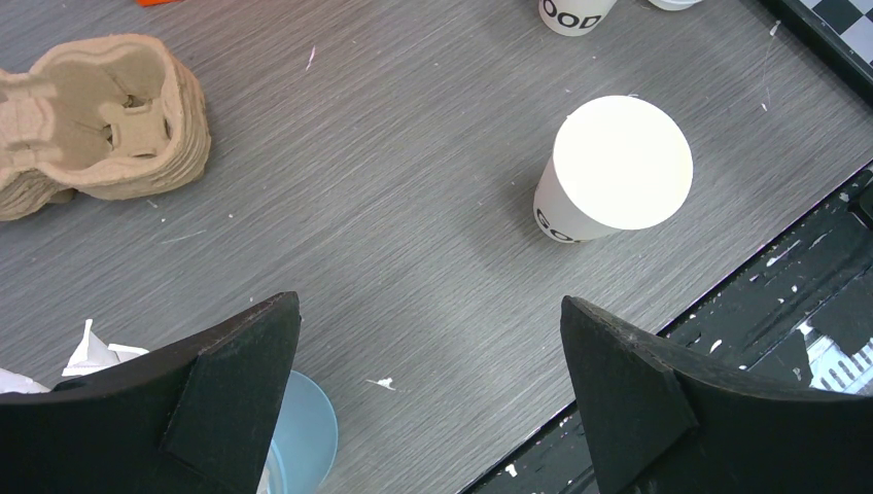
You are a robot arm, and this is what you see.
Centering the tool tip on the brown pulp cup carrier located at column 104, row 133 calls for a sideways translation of 25.3 centimetres to the left.
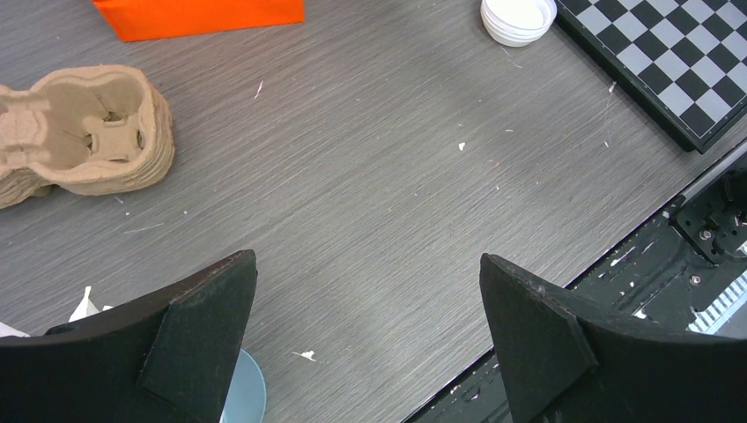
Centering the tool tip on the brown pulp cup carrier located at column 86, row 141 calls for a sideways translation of 26.6 centimetres to the left.
